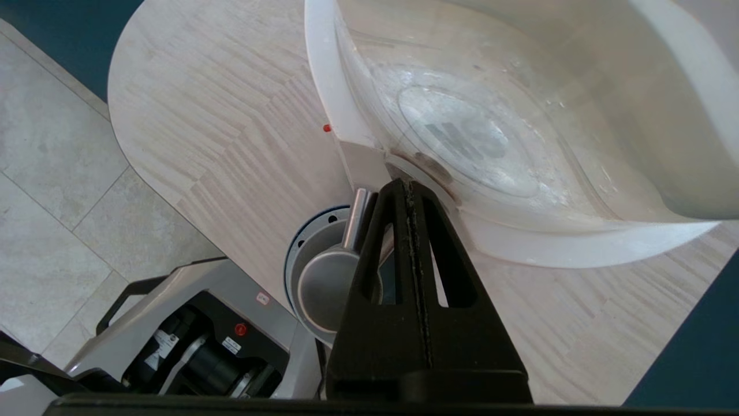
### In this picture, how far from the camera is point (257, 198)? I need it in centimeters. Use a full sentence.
Point (257, 198) appears at a camera distance of 38.3 cm.

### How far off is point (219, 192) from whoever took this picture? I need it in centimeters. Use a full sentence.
The distance between the lens and point (219, 192) is 38.5 cm.

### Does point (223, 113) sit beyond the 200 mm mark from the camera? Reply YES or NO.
YES

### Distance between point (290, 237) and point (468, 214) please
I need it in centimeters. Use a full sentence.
Measured point to point, point (290, 237) and point (468, 214) are 26.7 cm apart.

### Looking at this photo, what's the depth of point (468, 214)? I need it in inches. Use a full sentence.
The z-distance from the camera to point (468, 214) is 5.4 in.

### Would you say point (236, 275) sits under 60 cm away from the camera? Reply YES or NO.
NO

